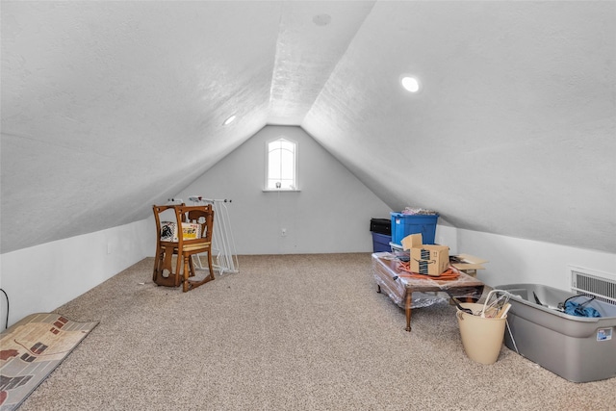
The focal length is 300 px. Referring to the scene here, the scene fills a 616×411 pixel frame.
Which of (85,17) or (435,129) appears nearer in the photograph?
(85,17)

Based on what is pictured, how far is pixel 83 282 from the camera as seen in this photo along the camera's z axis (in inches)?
124

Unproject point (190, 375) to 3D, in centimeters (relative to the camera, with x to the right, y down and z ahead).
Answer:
(-68, 99, 176)

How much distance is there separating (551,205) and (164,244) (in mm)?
3550

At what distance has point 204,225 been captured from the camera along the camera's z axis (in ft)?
12.1

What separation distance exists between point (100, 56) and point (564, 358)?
2729mm

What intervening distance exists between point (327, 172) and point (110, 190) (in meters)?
3.52

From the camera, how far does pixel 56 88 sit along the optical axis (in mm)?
1180

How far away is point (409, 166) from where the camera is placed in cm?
314

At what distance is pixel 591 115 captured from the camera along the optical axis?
1.33 m

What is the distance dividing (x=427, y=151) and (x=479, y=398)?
1.80m

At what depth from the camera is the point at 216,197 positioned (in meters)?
5.20

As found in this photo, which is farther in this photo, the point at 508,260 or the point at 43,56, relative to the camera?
the point at 508,260

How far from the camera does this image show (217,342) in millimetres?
2168

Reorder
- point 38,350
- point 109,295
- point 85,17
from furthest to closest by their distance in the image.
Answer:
1. point 109,295
2. point 38,350
3. point 85,17

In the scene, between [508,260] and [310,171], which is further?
[310,171]

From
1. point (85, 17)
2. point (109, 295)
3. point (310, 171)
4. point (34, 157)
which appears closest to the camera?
point (85, 17)

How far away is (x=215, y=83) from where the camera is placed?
2143 millimetres

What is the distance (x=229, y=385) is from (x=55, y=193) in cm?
161

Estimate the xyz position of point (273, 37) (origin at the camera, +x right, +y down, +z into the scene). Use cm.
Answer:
(-23, -113, 204)

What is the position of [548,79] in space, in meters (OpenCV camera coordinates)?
(1.05, -0.55, 1.33)

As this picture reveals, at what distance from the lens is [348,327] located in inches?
94.4

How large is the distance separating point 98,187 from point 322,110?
2.49 metres
